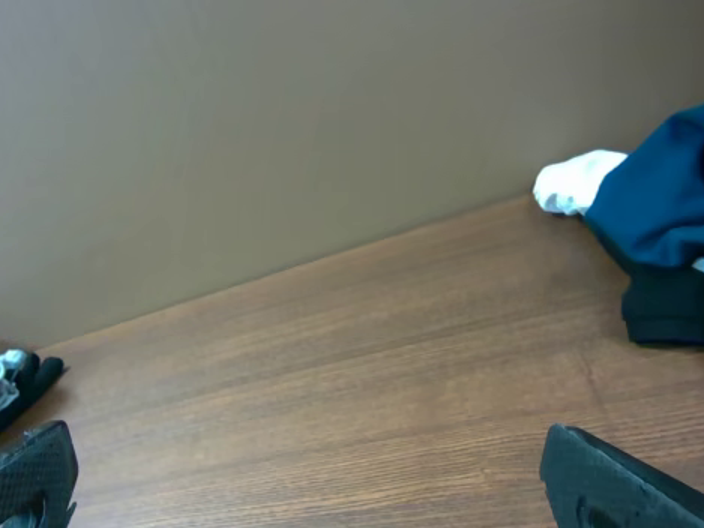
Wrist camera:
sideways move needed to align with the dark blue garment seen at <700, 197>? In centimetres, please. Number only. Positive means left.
-25.1

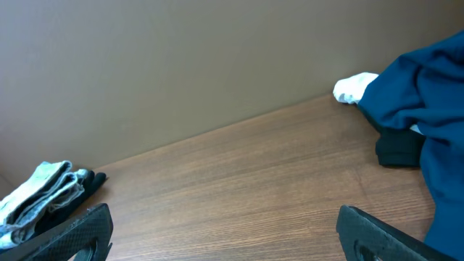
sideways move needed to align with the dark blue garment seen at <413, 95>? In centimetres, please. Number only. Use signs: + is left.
-25.1

